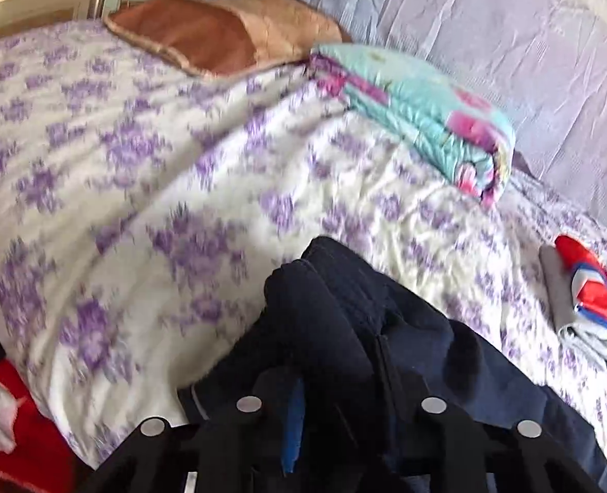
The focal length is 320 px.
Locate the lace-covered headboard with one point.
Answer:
[522,58]

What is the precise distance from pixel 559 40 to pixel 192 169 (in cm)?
95.5

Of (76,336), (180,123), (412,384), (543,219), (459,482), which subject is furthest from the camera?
(543,219)

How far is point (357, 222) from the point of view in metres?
0.324

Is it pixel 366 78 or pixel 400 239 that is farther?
pixel 366 78

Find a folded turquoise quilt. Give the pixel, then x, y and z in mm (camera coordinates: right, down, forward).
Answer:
(424,120), at (209, -229, 504)

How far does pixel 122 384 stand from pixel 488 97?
981mm

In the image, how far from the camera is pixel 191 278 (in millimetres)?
198

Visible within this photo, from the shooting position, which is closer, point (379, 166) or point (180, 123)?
point (180, 123)

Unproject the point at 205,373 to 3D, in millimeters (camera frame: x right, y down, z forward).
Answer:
(-57, 70, 163)

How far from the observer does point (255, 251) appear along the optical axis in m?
0.239

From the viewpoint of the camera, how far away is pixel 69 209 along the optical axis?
189mm

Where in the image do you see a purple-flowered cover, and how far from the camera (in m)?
(162, 176), 0.256 m

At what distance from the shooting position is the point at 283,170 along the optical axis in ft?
1.050

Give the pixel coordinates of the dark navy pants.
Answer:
[393, 393]

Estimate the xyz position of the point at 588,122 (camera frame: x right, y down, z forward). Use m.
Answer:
(0.781, -0.376, 0.566)

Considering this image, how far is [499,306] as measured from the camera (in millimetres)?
337

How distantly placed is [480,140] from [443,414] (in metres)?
0.531

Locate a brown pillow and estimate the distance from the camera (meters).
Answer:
(219, 32), 0.429 meters

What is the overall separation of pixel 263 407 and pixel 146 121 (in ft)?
1.030

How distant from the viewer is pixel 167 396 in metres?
0.146

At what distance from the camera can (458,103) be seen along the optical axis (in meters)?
0.531
